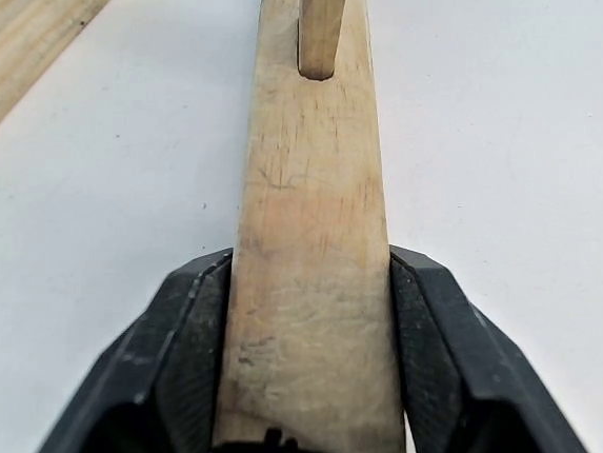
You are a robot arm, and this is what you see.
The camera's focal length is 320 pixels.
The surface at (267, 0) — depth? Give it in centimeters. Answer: The surface at (267, 0) sits about 13.7 centimeters away.
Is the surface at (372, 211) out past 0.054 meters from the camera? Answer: yes
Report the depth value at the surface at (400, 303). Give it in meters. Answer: 0.076 meters from the camera.
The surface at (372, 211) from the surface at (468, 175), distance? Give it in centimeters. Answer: It's about 5.8 centimeters.
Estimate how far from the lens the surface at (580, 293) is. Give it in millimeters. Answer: 105 millimeters.
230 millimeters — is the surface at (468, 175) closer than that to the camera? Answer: yes
